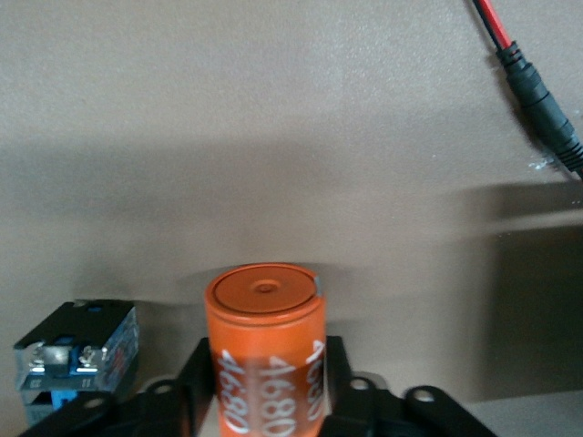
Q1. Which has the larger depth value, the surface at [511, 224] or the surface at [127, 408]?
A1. the surface at [511, 224]

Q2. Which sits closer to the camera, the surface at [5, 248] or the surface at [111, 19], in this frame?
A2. the surface at [111, 19]

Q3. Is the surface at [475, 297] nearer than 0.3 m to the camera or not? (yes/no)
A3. yes

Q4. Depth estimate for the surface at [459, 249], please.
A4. 0.159 m

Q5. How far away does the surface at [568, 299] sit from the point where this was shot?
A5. 0.170 m

